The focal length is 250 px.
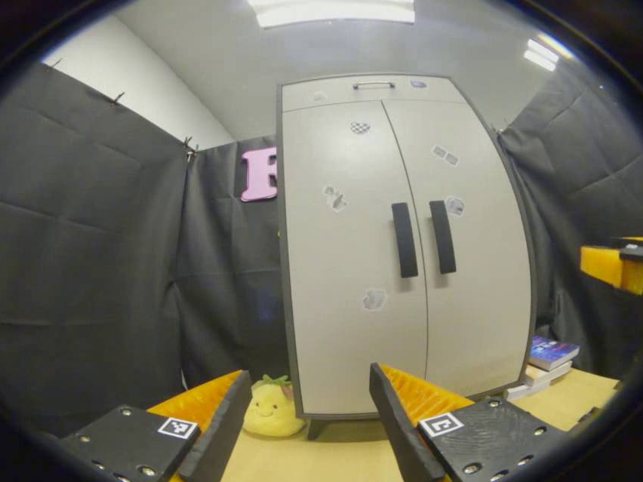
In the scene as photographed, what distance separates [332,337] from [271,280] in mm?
675

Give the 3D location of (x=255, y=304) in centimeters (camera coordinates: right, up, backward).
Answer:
(-29.6, -32.3, -102.3)

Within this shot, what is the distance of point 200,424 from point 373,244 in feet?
1.36

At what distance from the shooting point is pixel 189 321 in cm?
98.1

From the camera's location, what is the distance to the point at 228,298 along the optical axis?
1020 millimetres

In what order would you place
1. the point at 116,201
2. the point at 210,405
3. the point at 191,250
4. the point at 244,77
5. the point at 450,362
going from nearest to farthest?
the point at 210,405 < the point at 450,362 < the point at 116,201 < the point at 191,250 < the point at 244,77

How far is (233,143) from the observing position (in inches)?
47.20

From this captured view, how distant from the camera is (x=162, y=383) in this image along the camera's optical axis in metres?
0.69

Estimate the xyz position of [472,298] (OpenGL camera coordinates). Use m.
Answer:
(0.294, -0.120, -0.388)

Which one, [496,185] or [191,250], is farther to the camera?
[191,250]

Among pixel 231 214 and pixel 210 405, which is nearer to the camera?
pixel 210 405

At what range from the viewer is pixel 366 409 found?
36.9cm

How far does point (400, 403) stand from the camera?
89 mm

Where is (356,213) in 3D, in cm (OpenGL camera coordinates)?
(6.8, 6.1, -46.0)

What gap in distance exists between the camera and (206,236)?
106.0 cm

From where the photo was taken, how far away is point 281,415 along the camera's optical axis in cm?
46.0

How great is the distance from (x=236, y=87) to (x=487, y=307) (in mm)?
2335

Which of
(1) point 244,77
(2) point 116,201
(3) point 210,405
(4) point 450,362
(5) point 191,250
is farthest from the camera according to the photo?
(1) point 244,77

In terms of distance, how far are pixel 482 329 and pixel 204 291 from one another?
108.3 centimetres

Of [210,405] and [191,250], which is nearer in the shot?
[210,405]

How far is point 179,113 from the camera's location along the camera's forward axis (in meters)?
1.36

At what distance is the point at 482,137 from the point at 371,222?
1.283 ft

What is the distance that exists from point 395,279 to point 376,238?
0.09m
